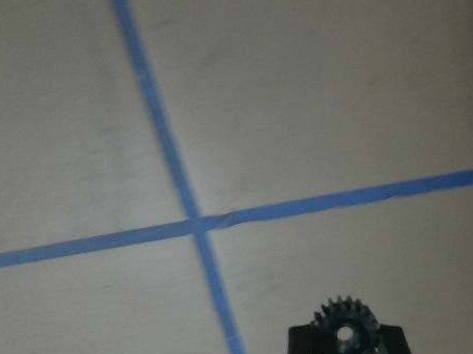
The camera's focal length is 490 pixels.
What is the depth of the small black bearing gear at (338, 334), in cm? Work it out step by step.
True size ≈ 2.0 cm
Edges: (314, 334), (377, 334)
Apparent size = 377 - 314 = 63 px
Depth = focal length * true size / apparent size = 490 * 2.0 / 63 = 15.6 cm
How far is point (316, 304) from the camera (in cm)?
32.0
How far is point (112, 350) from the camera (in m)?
0.341
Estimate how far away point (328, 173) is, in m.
0.291
